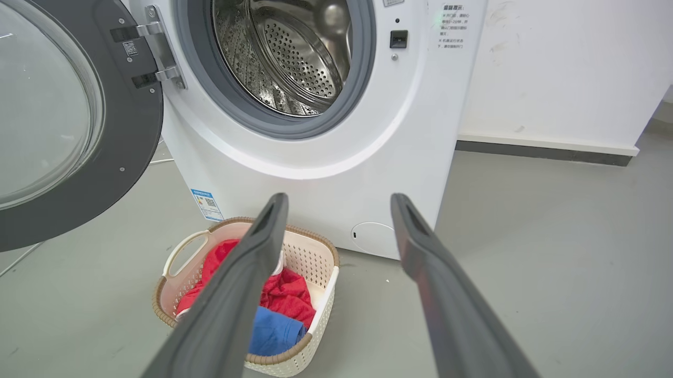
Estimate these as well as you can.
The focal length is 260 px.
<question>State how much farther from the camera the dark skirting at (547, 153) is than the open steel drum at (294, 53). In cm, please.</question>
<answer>15.6 cm</answer>
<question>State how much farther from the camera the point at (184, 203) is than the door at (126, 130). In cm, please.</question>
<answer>42.1 cm</answer>
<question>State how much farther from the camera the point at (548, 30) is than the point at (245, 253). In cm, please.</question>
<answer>63.1 cm</answer>
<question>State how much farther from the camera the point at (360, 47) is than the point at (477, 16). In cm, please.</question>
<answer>7.4 cm</answer>
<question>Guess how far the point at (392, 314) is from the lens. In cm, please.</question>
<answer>53.3 cm</answer>
